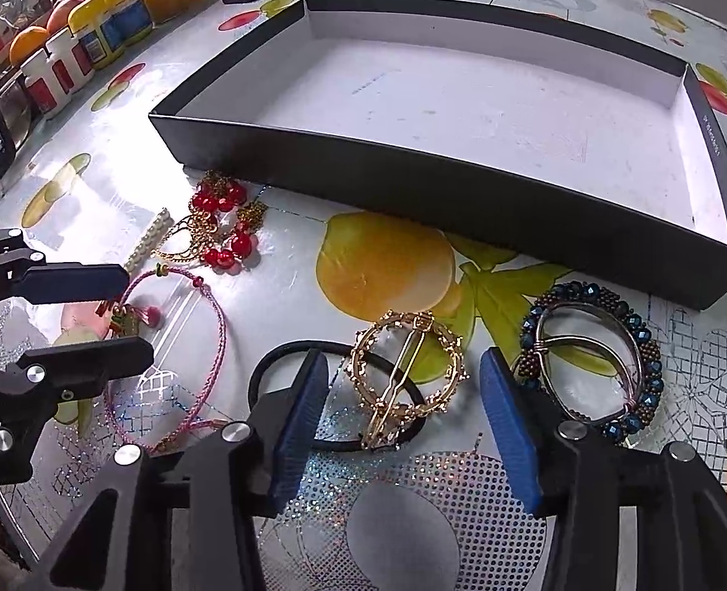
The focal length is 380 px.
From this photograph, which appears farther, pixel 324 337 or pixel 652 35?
pixel 652 35

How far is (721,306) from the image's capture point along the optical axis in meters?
0.113

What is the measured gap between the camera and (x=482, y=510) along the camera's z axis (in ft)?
0.335

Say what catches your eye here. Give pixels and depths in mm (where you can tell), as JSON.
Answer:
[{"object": "gold hair clip", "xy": [405, 375], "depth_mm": 126}, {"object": "black hair tie", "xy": [280, 354]}, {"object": "pink cord bracelet", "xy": [213, 337]}, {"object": "blue beaded bangles", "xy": [594, 344]}]

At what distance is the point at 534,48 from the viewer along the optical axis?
196 millimetres

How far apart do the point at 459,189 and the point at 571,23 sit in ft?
0.559

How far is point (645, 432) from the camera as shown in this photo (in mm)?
101

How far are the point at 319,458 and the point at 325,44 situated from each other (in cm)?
28.6

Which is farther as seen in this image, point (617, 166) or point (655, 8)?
point (655, 8)

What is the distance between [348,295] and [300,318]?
2.1 centimetres

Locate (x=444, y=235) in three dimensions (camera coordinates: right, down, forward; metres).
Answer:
(0.033, -0.024, 0.153)

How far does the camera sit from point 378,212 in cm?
16.3

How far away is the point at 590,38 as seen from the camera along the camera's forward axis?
170 mm

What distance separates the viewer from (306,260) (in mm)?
158

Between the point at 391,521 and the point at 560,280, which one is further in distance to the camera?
the point at 560,280

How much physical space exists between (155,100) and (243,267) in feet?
0.760

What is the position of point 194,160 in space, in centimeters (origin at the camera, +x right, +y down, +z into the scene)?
(-9.7, -7.4, 19.1)

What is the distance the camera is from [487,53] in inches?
8.49
